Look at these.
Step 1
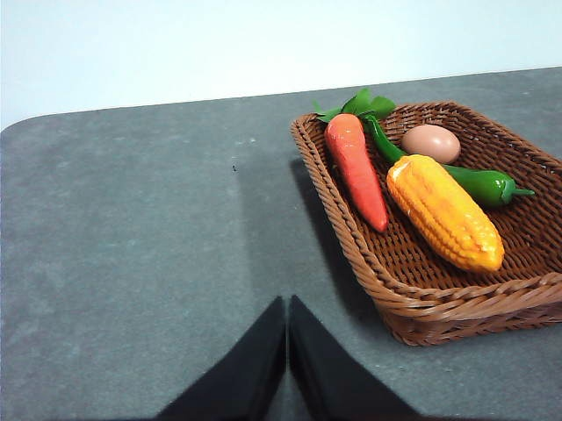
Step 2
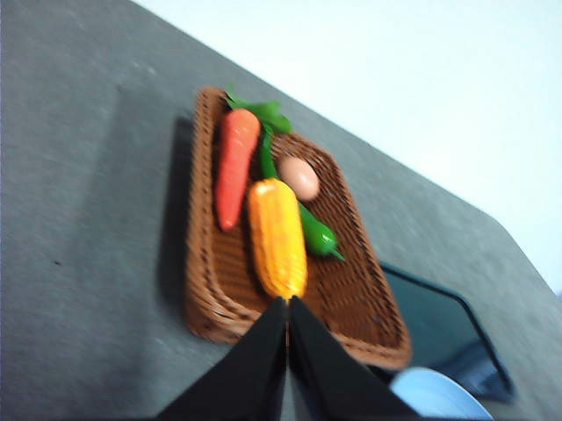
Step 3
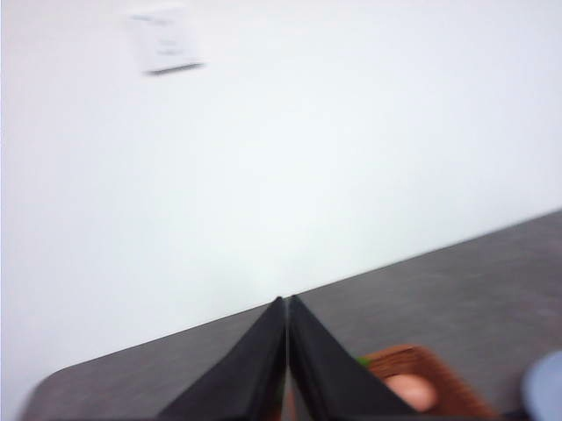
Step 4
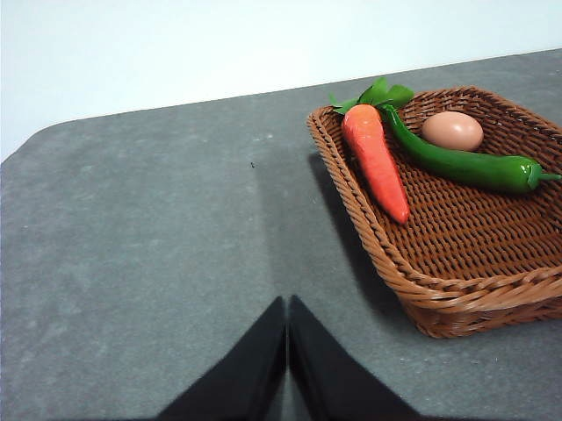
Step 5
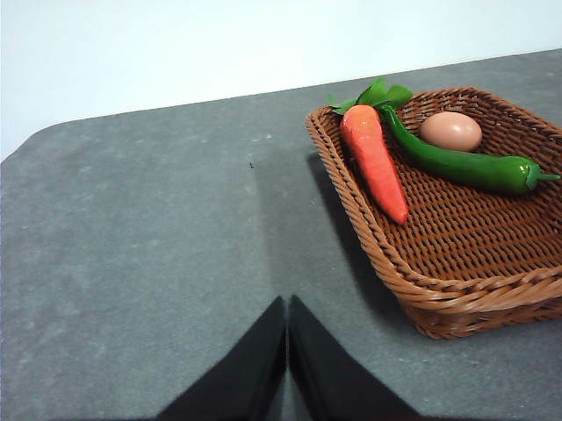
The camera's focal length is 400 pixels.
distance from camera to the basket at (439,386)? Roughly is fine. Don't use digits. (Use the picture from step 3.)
Four hundred ninety-two millimetres
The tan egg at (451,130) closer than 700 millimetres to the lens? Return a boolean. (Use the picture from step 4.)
True
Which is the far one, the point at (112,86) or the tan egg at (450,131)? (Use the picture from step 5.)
The point at (112,86)
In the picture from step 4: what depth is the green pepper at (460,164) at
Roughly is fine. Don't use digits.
Three hundred fifty-nine millimetres
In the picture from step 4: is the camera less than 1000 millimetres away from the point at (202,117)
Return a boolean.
True
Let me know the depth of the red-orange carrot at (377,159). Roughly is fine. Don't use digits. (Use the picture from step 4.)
Three hundred fifty-five millimetres
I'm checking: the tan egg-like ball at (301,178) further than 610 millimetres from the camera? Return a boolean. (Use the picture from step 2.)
False
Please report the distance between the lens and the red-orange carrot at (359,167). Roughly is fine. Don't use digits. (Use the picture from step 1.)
Three hundred sixty-two millimetres
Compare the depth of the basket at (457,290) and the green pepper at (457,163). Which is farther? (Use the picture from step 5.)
The green pepper
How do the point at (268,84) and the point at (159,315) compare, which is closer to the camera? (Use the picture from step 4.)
The point at (159,315)
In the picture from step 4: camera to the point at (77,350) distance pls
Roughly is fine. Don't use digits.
Two hundred seventy-one millimetres
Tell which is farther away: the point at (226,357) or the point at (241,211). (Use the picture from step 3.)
The point at (241,211)
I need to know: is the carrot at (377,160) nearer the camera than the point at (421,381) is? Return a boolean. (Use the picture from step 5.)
False
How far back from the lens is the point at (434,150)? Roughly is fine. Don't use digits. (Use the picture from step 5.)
Three hundred eighty-three millimetres
